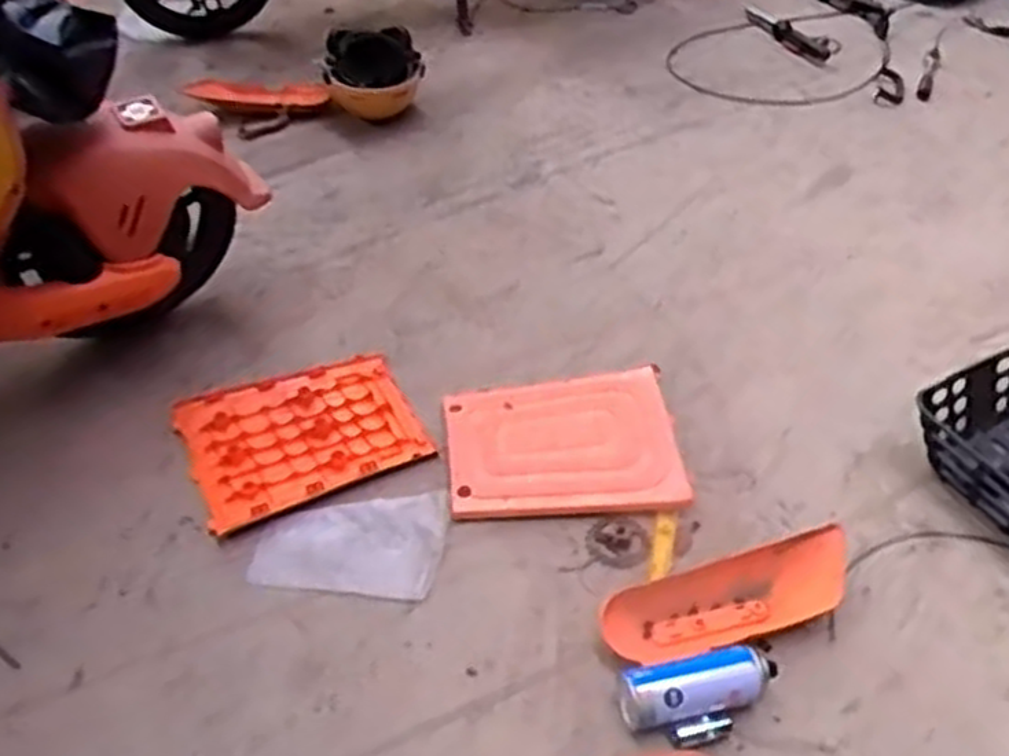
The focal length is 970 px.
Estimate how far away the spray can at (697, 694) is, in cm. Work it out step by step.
Opposite edges: (619, 705), (775, 670)
Physical size ≈ 18.3 cm
Size in pixels = sqrt((775 - 619)^2 + (705 - 670)^2) = 160 px
Depth = focal length * physical size / size in pixels = 970 * 18.3 / 160 = 110.9 cm
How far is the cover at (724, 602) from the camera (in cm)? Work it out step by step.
Opposite edges: (603, 641), (848, 563)
Physical size ≈ 31.9 cm
Size in pixels = sqrt((848 - 603)^2 + (641 - 563)^2) = 257 px
Depth = focal length * physical size / size in pixels = 970 * 31.9 / 257 = 120.4 cm
